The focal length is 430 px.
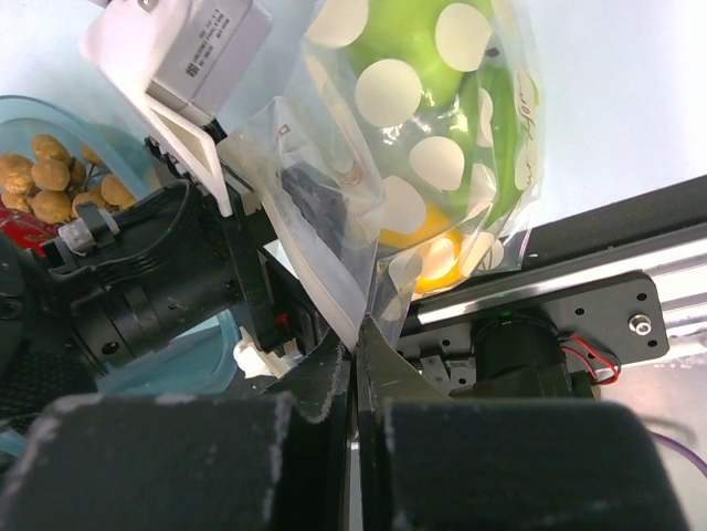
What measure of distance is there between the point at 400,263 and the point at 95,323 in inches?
5.81

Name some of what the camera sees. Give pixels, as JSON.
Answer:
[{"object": "zip-top bag", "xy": [431, 160]}]

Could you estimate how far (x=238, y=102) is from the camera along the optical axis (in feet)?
1.016

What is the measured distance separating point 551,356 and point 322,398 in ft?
0.835

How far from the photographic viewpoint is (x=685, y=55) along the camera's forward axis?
0.789ft

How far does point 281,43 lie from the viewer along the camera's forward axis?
285mm

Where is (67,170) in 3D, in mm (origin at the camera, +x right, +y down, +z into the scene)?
(-203, -68, 299)

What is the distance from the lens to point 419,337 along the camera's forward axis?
35.7cm

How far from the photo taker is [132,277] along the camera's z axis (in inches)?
6.41

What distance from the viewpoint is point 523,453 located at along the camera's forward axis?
32mm

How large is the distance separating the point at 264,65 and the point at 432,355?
0.255 metres

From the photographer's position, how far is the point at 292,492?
41 millimetres

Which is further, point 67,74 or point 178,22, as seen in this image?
point 67,74

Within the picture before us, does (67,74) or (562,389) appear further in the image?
(67,74)

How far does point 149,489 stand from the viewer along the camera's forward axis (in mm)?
30

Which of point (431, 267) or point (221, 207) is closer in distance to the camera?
point (221, 207)

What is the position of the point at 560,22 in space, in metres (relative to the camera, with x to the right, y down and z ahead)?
(0.117, -0.141, 0.246)

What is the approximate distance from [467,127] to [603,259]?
13.8 centimetres
